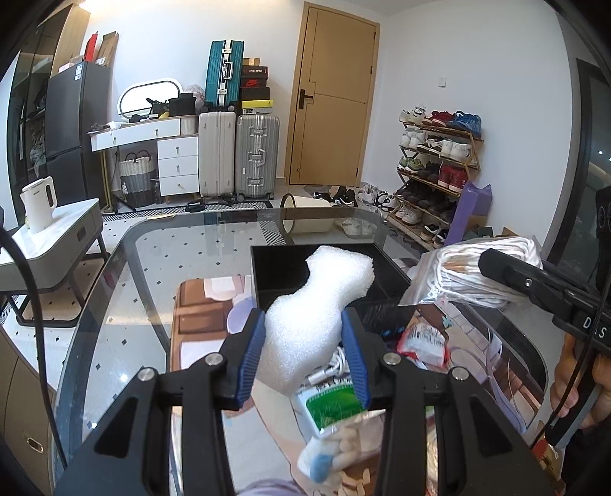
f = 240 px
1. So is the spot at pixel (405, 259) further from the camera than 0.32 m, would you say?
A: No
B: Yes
B
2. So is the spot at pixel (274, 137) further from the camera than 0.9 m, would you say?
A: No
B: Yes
B
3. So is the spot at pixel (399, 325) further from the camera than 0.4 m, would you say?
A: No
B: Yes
A
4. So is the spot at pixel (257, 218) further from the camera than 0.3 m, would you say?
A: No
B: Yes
B
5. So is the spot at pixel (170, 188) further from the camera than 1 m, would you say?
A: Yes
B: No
A
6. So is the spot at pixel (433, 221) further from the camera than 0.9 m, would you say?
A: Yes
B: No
A
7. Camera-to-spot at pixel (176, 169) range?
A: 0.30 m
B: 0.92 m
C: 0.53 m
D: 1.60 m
D
